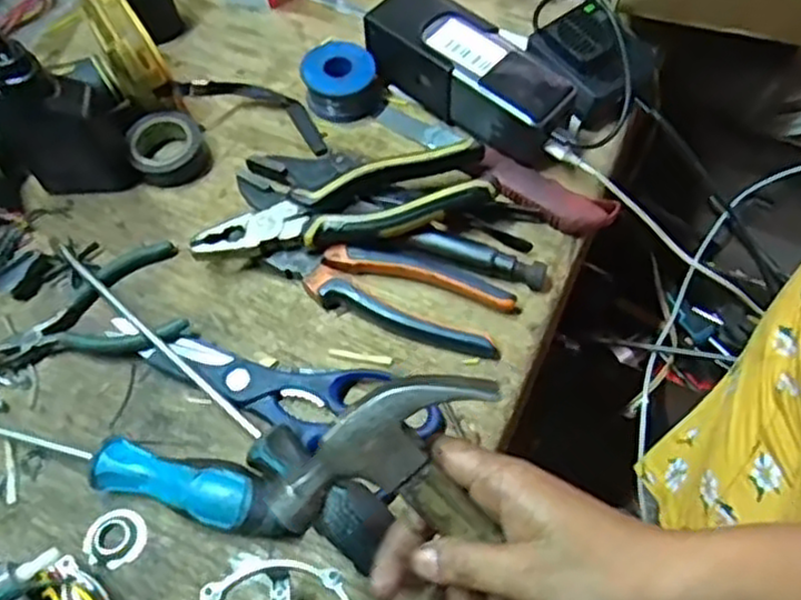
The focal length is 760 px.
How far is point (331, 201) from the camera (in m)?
0.486
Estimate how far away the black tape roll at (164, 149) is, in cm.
53.5
